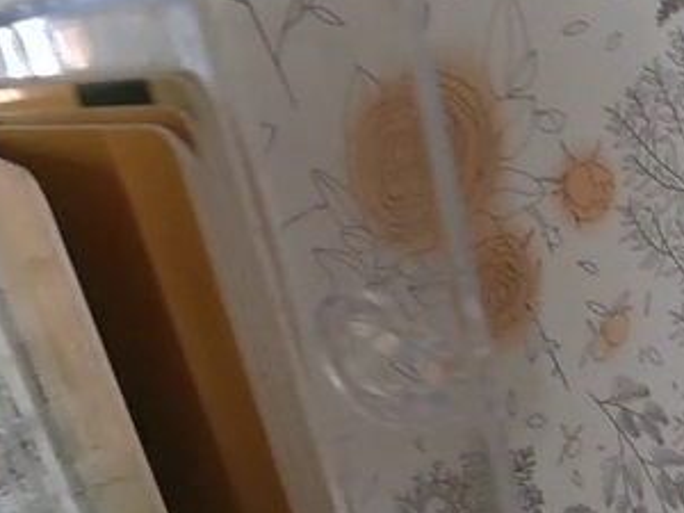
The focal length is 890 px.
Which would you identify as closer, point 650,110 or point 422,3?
point 422,3

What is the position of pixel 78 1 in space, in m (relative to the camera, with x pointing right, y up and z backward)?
(-0.047, 0.046, -0.159)

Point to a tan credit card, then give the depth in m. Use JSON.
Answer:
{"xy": [194, 404], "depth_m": 0.083}

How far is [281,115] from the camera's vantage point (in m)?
0.19

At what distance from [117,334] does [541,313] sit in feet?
0.56

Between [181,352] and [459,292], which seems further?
[459,292]

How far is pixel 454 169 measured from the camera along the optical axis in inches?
8.47

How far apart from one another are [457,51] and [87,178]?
14.5 cm

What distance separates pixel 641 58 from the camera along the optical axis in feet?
0.80

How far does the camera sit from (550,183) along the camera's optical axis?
23.4 cm

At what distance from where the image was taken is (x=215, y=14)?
17.3 cm

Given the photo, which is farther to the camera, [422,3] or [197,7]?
[422,3]

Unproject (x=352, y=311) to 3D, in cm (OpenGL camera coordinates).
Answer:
(0.2, -1.3, -20.6)

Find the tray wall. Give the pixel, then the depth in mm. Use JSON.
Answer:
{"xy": [331, 176], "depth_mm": 196}

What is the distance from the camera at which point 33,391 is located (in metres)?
0.17

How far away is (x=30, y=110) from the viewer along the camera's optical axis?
83mm

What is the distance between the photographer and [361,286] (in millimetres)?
206

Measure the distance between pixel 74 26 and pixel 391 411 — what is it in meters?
0.12
